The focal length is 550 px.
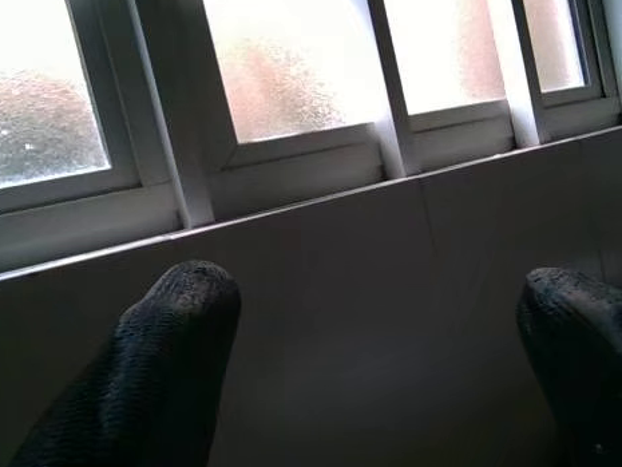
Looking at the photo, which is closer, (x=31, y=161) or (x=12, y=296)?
(x=12, y=296)

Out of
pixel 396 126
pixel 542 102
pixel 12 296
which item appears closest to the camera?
pixel 12 296

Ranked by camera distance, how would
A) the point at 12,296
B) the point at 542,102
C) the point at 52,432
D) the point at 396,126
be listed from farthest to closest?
1. the point at 542,102
2. the point at 396,126
3. the point at 12,296
4. the point at 52,432

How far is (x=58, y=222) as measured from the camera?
1.252 feet

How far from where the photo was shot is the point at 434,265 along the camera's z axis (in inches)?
16.17

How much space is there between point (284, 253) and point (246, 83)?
0.559 ft

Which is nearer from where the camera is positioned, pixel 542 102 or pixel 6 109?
pixel 6 109

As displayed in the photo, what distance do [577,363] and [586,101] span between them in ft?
2.056

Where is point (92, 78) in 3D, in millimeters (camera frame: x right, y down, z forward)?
(-157, -112, 401)

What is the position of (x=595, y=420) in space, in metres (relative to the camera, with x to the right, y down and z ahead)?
(0.040, 0.027, 0.075)

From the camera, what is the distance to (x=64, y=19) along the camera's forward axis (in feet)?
1.305

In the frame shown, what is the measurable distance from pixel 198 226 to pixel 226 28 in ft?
0.562

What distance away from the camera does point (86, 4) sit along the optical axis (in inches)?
15.60

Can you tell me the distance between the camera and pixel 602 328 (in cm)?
7.3

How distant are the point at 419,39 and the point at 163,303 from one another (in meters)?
0.507

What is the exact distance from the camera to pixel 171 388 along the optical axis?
0.070 m

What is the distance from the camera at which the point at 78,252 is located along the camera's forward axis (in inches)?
15.16

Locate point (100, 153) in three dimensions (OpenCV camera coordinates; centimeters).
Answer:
(-15.3, -5.9, 40.7)

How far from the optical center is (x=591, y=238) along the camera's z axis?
0.487 meters

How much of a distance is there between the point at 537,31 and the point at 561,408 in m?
0.622

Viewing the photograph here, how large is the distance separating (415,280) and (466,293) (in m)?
0.050

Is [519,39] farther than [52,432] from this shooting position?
Yes

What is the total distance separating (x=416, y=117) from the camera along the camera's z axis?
0.511m
